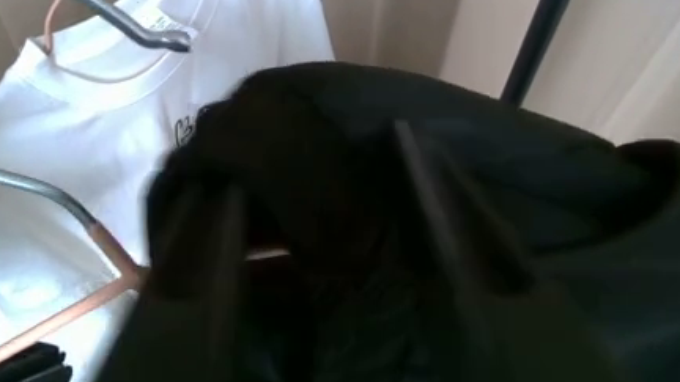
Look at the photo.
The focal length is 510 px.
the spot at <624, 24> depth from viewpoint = 63.9 cm
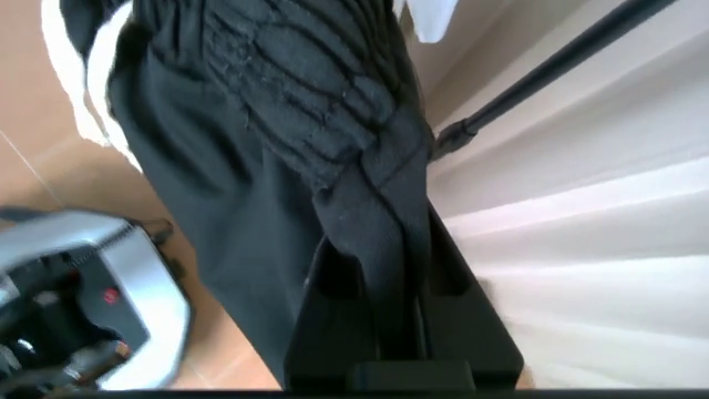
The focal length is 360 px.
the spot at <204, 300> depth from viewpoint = 106.8 cm
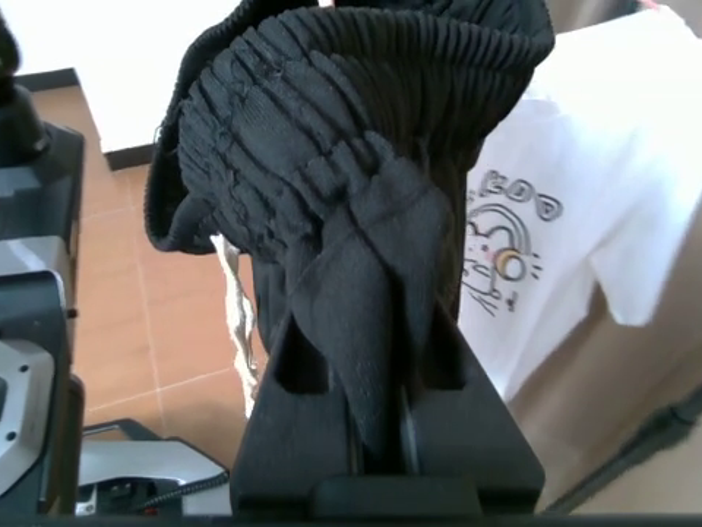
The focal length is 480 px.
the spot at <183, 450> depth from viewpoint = 93.9 cm
